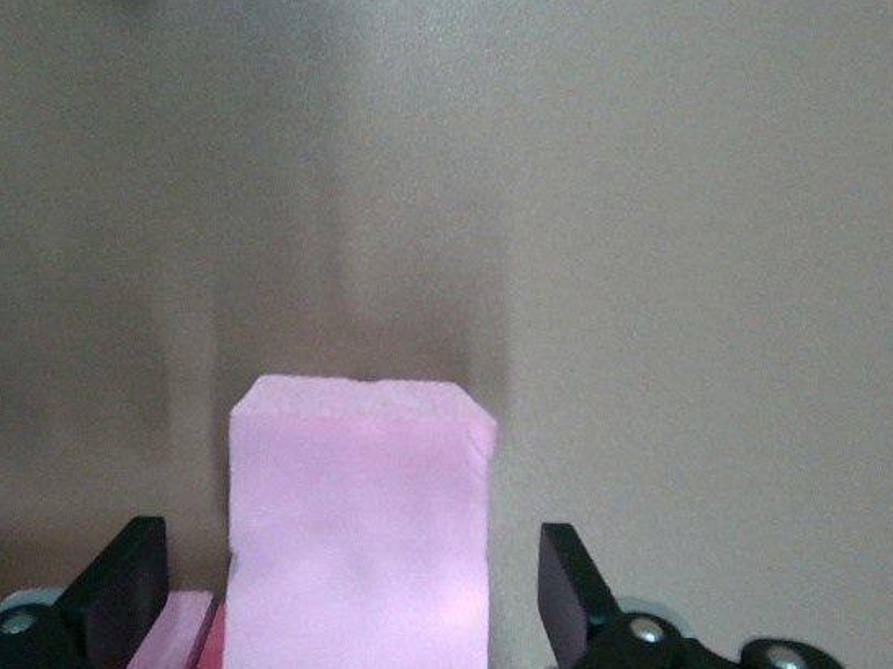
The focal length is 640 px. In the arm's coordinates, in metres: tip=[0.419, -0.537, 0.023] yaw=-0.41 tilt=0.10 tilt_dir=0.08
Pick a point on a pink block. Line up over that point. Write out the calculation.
Pink block: at (357, 555)
Spot straight below the gripper: (354, 555)
Offset right in the image ≈ 0.001 m
Offset up in the image ≈ 0.012 m
Image right, in the arm's axes = (cos(yaw), sin(yaw)) = (cos(-0.41), sin(-0.41)) = (0.917, -0.399)
Image up, in the arm's axes = (-sin(yaw), cos(yaw)) = (0.399, 0.917)
Move = offset right × image right + offset up × image up = 0.001 × (0.917, -0.399) + 0.012 × (0.399, 0.917) = (0.006, 0.011) m
Goal = tip + move = (0.419, -0.537) + (0.006, 0.011) = (0.425, -0.526) m
Distance to move = √(0.006² + 0.011²) = 0.013 m
Already lined up (within 0.02 m)? 0.013 < 0.02, so yes
